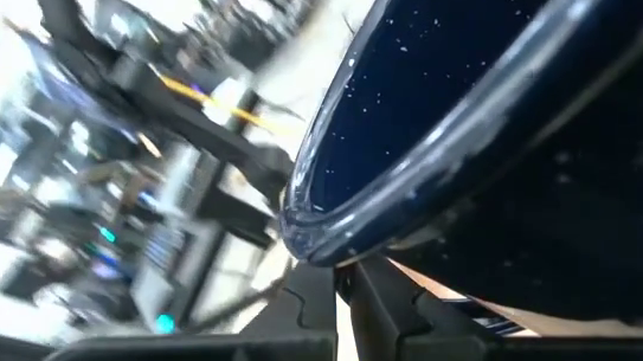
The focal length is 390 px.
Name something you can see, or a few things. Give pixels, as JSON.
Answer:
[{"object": "mug", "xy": [493, 152]}]

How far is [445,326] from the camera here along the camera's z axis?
6.1 cm

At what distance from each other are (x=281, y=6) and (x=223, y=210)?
330.8 cm

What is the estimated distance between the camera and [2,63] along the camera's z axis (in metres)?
3.018

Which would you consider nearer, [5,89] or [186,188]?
[186,188]

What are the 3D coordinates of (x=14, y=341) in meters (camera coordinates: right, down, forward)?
(-0.381, 0.200, 0.455)

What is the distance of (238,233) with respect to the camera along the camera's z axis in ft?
3.468

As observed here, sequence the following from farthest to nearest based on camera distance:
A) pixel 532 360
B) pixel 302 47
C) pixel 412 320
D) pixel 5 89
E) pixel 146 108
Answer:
pixel 302 47
pixel 5 89
pixel 146 108
pixel 412 320
pixel 532 360

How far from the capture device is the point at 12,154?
316.4 centimetres

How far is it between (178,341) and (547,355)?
34 millimetres

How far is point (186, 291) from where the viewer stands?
3.152 ft

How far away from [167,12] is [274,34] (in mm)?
1030

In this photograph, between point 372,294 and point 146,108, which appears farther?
point 146,108

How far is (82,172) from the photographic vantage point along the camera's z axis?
10.739 feet

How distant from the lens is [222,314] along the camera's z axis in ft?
1.987

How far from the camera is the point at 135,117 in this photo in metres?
0.538

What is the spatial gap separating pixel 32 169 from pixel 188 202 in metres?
3.115

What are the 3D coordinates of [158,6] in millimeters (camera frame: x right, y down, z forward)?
(-1531, -1629, 3548)
